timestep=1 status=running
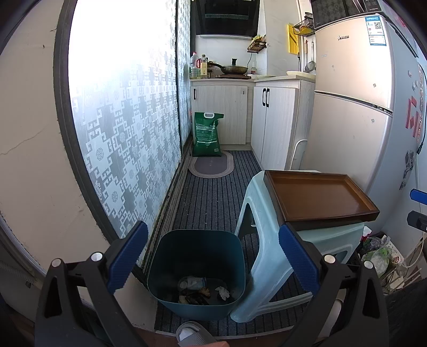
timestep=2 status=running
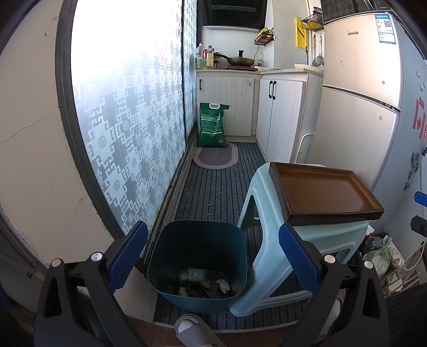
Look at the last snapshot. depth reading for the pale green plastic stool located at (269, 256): 27 centimeters
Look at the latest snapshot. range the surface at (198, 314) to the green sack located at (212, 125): 141 centimeters
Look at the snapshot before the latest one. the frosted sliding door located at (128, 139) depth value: 42 centimeters
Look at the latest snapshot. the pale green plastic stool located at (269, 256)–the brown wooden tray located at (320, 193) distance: 17 centimeters
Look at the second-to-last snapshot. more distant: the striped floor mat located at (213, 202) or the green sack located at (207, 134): the green sack
